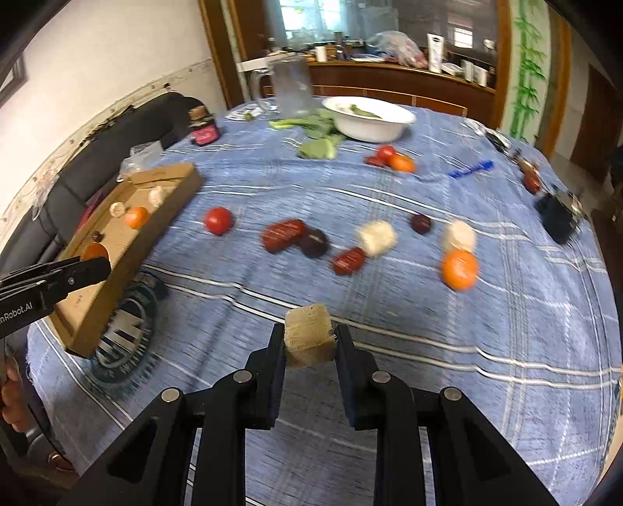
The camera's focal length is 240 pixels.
pixel x=253, y=434 further from lens than the pale block at pixel x=310, y=335
Answer:
Yes.
Distance to pixel x=326, y=139 exceeds distance to pixel x=341, y=199 by how much?
Answer:
9.7 centimeters.
Depth to pixel x=308, y=282, please.
Answer:
20.4 centimeters.
Given pixel x=338, y=146 and pixel x=183, y=310, return the one farther from the camera.
Answer:
Pixel x=338, y=146.
From this vantage point, how far off is pixel x=447, y=298?
Answer:
17.6 centimeters.
